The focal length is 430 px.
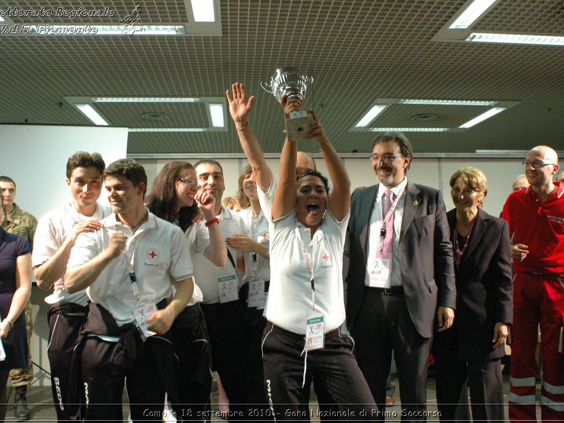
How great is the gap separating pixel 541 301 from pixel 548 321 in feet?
0.41

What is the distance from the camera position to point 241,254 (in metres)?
2.55

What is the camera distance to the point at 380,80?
195 inches

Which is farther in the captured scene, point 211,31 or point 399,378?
point 211,31

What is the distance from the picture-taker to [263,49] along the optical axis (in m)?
4.32

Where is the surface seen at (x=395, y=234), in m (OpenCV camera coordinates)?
(0.59, 0.12, 2.22)

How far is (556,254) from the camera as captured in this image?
2719 millimetres

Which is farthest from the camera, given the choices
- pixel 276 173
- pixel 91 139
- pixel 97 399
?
pixel 276 173

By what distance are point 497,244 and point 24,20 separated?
13.6 ft

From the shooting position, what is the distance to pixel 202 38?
4.05m

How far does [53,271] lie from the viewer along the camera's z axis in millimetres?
1964

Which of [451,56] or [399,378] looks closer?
[399,378]

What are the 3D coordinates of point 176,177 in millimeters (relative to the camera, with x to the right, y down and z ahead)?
(-559, -181, 2287)

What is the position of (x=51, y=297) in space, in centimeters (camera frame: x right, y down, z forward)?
(-126, 47, 236)

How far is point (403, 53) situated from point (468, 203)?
2.47 metres

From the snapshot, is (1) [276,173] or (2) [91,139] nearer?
(2) [91,139]

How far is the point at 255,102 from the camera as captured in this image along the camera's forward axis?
5488 mm

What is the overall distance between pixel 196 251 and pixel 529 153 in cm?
223

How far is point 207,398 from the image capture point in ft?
6.94

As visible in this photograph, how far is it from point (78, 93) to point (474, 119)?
549cm

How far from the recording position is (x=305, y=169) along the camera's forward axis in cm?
207

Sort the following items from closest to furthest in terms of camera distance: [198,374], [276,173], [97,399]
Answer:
[97,399], [198,374], [276,173]

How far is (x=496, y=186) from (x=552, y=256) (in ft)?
3.46
